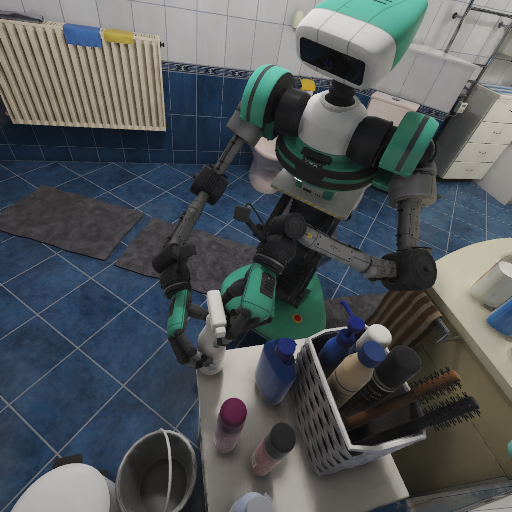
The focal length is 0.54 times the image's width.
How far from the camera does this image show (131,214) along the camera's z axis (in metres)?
2.03

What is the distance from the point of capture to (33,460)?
1051 millimetres

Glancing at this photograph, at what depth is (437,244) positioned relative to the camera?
2.35m

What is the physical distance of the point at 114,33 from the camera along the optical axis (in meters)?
1.75

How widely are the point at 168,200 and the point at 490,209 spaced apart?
3.11m

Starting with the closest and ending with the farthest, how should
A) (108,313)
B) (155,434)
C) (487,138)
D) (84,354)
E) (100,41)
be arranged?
(155,434), (84,354), (108,313), (100,41), (487,138)

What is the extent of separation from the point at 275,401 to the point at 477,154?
3437 mm

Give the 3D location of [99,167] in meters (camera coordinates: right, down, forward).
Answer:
(-1.294, -0.732, 2.386)

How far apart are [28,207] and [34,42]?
0.99m

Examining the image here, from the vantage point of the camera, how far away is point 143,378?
1.30 m

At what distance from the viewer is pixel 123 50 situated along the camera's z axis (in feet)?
5.97

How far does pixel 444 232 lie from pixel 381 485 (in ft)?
8.08

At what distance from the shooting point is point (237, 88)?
226.5 centimetres

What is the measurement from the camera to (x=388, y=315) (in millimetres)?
902

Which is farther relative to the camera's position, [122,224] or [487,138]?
[487,138]

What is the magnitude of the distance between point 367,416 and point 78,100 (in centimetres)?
242.9

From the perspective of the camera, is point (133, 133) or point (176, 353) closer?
point (176, 353)

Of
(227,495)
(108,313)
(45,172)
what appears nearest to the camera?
(227,495)

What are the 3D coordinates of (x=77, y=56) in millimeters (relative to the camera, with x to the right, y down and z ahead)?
(-1115, -1246, 1803)

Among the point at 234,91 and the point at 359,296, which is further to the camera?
the point at 234,91

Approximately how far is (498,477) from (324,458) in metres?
0.55

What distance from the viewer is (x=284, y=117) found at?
785 millimetres

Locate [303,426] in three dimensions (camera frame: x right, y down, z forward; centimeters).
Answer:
(9.5, 34.0, 57.6)
